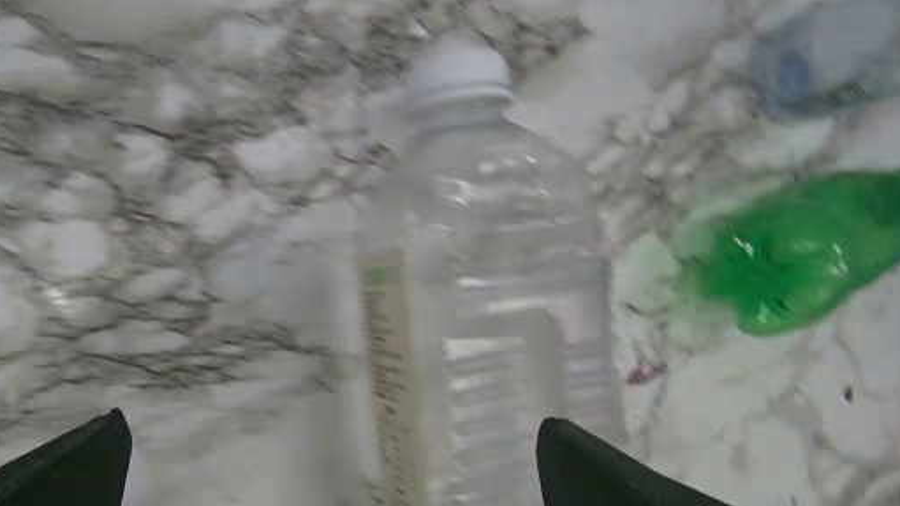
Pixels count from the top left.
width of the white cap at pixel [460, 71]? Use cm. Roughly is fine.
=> 2
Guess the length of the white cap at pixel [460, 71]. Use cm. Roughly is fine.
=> 4
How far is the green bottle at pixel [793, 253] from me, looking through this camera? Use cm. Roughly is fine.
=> 30
